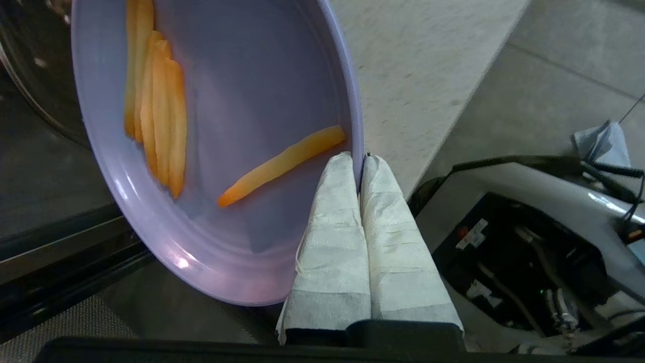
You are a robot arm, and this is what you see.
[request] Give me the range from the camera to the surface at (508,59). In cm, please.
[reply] 101.9 centimeters.
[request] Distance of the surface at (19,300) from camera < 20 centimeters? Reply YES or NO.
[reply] NO.
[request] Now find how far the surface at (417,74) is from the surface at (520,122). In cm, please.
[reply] 98.7 centimeters.
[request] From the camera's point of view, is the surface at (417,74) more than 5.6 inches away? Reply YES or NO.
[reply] YES.
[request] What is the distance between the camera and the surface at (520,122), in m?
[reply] 1.054 meters.
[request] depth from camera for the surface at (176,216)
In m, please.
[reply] 0.211 meters.
